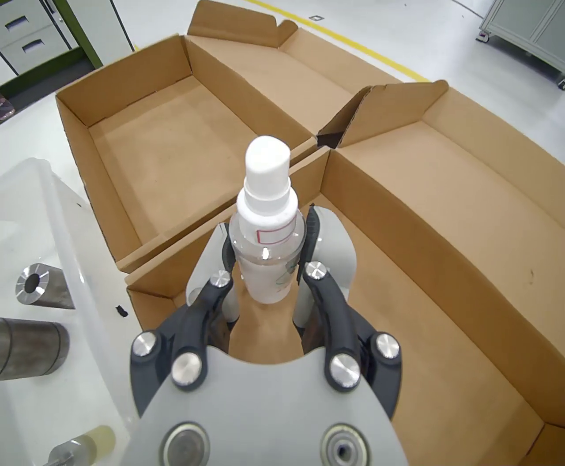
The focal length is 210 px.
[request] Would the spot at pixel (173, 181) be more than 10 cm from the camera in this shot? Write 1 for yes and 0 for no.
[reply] 1
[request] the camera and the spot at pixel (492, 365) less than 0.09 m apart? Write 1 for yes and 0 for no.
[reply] 0
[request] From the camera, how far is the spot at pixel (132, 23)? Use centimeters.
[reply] Approximately 186.3 cm
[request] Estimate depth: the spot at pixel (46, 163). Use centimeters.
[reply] Approximately 17.5 cm
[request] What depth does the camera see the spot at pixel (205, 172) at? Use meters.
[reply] Approximately 0.278 m
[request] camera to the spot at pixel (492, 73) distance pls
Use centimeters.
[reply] Approximately 131.6 cm
